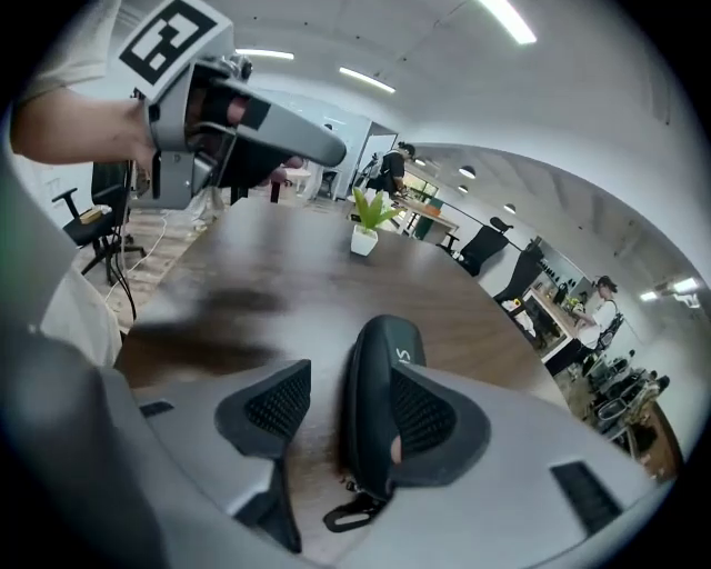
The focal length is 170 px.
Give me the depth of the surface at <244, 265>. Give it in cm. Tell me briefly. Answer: The camera is separated from the surface at <244, 265> by 22.7 cm.
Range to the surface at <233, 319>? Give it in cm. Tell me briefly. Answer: Seen from the camera, the surface at <233, 319> lies at a depth of 15.9 cm.
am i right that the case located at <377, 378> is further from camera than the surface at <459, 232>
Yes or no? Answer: no
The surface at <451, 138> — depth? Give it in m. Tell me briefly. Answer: The z-distance from the camera to the surface at <451, 138> is 2.451 m.
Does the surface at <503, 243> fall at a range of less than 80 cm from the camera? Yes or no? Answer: no
